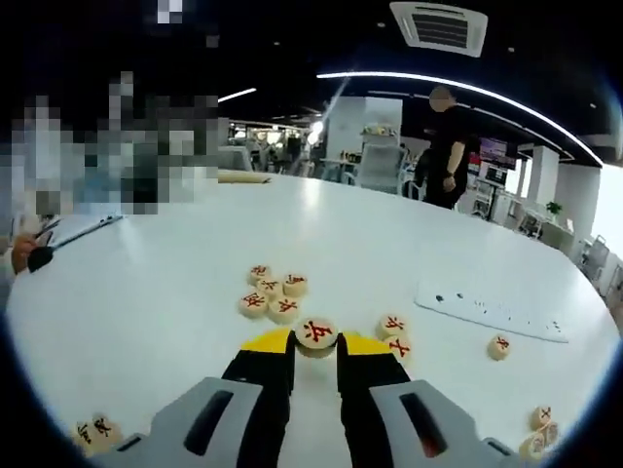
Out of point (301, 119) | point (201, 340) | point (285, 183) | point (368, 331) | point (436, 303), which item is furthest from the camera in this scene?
point (301, 119)

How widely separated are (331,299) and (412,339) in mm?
91

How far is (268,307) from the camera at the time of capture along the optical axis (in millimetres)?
178

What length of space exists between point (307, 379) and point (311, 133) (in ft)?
16.928

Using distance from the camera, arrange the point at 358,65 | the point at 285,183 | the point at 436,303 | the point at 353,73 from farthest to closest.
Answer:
the point at 353,73, the point at 358,65, the point at 285,183, the point at 436,303

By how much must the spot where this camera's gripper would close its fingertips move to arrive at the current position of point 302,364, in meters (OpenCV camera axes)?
(-0.021, 0.040, 0.004)

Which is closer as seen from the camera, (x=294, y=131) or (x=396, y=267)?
(x=396, y=267)

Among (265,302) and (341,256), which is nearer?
(265,302)

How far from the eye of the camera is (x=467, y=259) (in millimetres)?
293

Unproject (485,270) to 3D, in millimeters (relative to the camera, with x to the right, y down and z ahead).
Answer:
(293, 59, 261)

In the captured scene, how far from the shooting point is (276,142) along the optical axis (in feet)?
14.939

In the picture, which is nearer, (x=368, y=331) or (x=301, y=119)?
(x=368, y=331)

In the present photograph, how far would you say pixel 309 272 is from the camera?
0.245 m

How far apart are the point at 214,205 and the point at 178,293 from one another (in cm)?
34.2

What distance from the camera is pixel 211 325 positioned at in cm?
15.4

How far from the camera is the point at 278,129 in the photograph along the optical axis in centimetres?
447.7

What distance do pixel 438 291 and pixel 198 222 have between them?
1.389ft

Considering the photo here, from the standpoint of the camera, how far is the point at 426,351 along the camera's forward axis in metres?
0.139

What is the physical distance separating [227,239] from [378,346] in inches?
11.17

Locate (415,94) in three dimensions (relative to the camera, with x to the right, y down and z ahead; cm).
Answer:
(239.5, -340.4, 361.4)

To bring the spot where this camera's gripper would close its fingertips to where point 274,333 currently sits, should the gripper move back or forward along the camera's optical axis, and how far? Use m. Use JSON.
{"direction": "back", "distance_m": 0.028}

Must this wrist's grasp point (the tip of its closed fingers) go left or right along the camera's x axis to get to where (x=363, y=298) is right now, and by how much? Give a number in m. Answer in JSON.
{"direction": "right", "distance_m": 0.040}

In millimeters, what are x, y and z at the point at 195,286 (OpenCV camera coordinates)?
(-134, 55, 197)

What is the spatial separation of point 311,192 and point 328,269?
42.7 cm

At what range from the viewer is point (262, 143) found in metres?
4.485

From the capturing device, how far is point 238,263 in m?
0.249

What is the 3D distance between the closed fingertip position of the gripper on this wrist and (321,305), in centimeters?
6.7
